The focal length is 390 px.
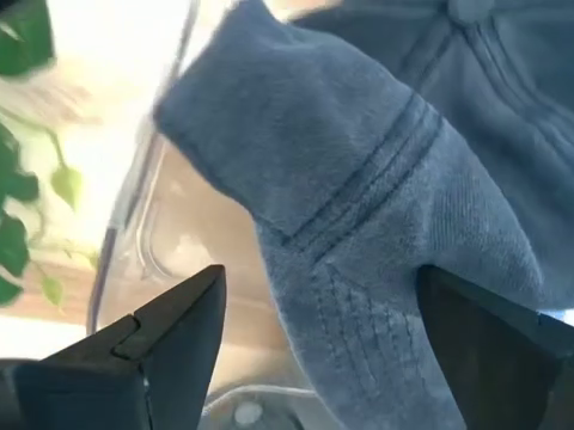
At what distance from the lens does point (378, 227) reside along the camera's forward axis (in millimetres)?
108

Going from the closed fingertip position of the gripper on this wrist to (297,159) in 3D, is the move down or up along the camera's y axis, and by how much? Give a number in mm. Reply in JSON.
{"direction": "up", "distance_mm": 36}

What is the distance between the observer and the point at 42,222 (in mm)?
201

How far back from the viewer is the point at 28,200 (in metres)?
0.173

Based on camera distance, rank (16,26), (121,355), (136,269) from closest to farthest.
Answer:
(121,355) → (16,26) → (136,269)

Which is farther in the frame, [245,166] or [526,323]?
[245,166]

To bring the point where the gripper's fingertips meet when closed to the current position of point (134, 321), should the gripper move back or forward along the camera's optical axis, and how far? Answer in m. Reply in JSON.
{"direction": "back", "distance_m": 0.038}

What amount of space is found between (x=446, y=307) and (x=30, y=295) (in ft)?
0.691

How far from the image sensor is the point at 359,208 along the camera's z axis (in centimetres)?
10.8

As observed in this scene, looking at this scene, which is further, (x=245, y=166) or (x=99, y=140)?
(x=99, y=140)

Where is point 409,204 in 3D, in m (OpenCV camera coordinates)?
(0.034, -0.003, 0.106)

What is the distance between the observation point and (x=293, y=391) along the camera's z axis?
234 millimetres

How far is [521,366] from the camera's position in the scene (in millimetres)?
65

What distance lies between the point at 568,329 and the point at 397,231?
0.047 m

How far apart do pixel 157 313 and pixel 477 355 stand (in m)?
0.065

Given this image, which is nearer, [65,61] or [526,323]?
[526,323]

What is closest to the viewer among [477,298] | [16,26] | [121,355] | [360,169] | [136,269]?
[121,355]

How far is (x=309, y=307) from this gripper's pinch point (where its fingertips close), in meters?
0.012

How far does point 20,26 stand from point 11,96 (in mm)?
33

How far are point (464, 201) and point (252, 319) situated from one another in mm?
169

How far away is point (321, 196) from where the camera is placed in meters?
0.109

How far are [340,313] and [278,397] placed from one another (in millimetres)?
145

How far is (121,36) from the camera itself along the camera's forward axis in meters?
0.203

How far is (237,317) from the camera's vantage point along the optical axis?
0.794ft

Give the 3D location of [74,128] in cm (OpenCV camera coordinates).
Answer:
(-11.0, -4.5, 20.1)

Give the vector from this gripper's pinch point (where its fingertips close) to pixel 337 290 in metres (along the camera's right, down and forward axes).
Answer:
(0.004, 0.002, 0.006)

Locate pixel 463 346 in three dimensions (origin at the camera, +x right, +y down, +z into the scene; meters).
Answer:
(0.038, 0.029, 0.083)
